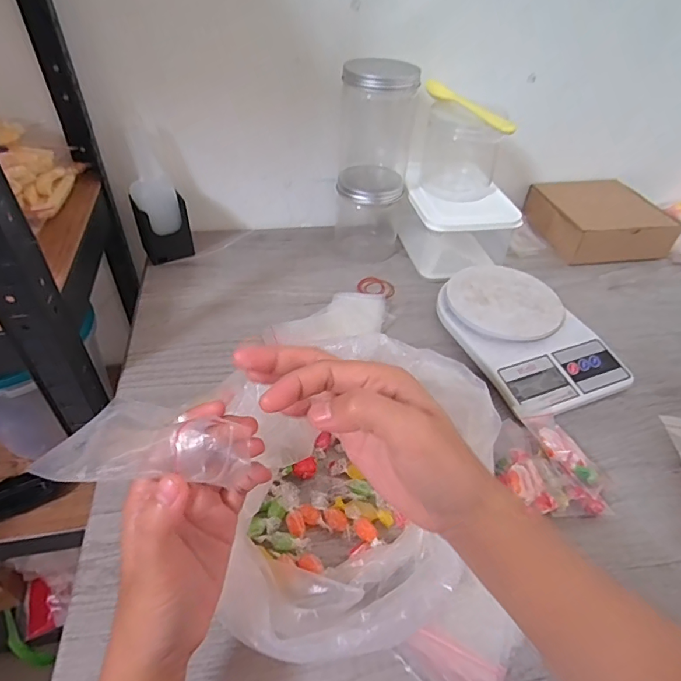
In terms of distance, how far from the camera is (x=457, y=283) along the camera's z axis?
568mm

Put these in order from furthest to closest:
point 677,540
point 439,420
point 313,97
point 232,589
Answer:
point 313,97 > point 677,540 > point 232,589 > point 439,420

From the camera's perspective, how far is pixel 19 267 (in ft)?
1.180

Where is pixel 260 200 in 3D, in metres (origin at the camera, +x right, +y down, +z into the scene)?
(-0.119, -0.209, 0.691)

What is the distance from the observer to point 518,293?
558 mm

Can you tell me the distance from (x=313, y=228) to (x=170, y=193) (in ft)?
0.691

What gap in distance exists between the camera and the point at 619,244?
2.191 feet

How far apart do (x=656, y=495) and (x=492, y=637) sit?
0.207 meters

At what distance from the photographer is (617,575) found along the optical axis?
13.94 inches

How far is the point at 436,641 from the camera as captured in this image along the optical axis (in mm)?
303

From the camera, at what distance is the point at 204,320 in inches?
21.60

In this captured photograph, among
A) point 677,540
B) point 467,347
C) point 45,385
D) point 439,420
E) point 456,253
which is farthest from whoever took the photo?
point 456,253

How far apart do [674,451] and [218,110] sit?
0.649 metres

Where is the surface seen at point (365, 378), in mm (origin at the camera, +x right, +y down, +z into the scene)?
(12, 18, 222)

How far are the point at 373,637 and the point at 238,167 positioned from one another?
1.960 feet

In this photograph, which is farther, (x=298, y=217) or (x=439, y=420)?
(x=298, y=217)

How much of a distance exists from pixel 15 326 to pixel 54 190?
0.721 ft

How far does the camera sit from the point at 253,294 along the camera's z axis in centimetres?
59.5

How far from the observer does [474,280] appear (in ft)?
1.898

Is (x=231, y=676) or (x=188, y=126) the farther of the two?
(x=188, y=126)

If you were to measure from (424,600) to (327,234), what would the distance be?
52.5 cm

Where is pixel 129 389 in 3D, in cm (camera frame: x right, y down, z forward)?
(-21.1, 4.9, 46.1)

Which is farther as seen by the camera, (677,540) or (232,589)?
(677,540)
